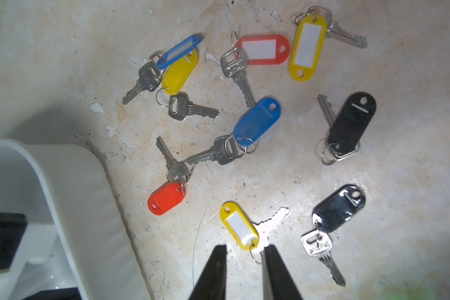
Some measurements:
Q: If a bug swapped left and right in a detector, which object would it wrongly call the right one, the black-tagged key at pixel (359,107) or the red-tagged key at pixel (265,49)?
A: the red-tagged key
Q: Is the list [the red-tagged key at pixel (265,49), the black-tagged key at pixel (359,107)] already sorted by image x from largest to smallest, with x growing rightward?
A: no
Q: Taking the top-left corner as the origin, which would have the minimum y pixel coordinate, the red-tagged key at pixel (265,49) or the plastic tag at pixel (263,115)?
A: the red-tagged key
